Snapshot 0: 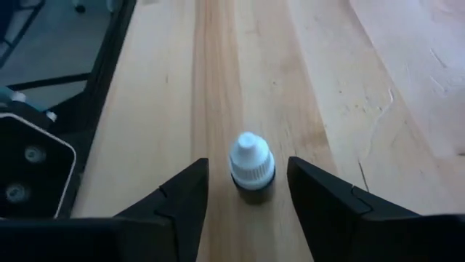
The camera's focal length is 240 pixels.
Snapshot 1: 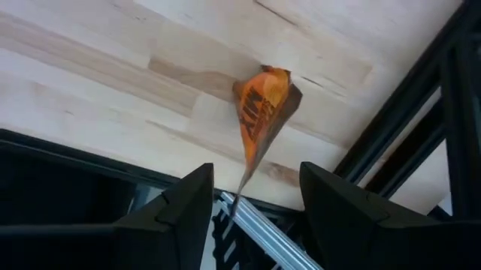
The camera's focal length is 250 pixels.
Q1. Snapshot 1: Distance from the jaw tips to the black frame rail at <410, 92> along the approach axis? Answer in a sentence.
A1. Moving straight along its axis, the tool tip reaches the level of the black frame rail at <410, 92> after 0.132 meters.

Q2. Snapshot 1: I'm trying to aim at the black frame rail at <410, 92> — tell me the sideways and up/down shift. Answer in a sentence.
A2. In the plane at right angles to the fingers, the tool must move to align with the black frame rail at <410, 92> by 0.150 meters to the right and 0.013 meters up.

